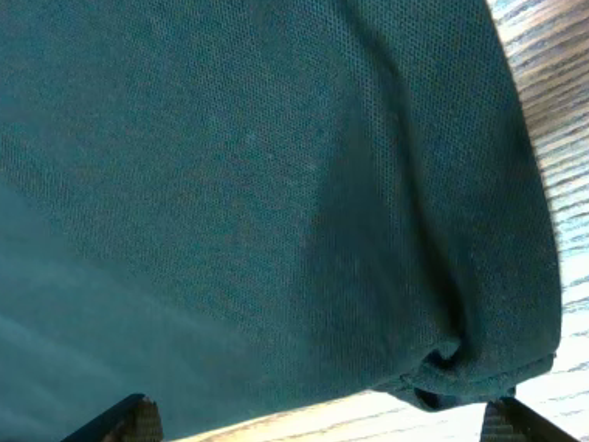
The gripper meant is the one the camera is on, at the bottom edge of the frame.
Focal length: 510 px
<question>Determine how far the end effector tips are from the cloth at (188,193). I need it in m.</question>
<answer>0.093</answer>
